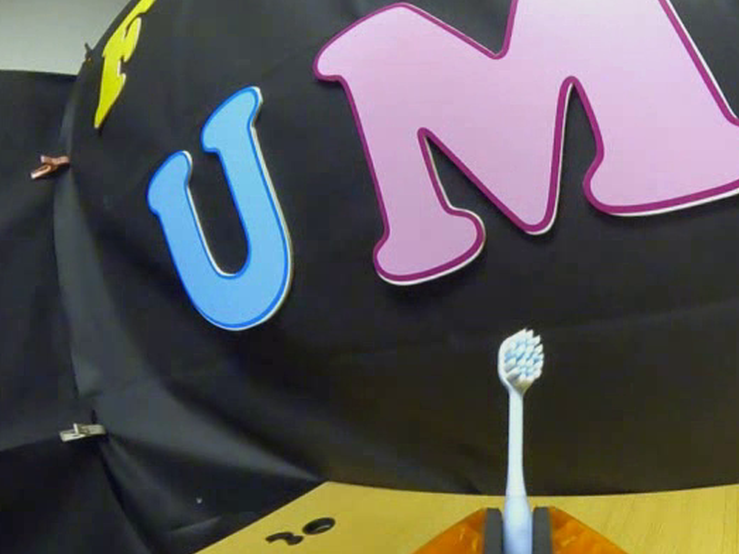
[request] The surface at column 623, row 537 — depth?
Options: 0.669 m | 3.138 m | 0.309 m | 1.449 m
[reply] 0.309 m
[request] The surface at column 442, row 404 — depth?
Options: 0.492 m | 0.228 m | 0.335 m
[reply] 0.492 m
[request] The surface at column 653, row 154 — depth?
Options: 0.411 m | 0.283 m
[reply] 0.283 m
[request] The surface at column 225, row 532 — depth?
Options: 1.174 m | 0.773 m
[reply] 0.773 m
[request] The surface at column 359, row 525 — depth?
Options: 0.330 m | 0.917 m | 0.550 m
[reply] 0.550 m
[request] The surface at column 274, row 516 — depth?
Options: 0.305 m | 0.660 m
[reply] 0.660 m
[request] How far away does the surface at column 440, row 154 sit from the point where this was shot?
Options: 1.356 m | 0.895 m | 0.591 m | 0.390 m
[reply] 0.390 m
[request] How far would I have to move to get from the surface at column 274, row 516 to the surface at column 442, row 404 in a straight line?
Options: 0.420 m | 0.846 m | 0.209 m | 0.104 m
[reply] 0.420 m
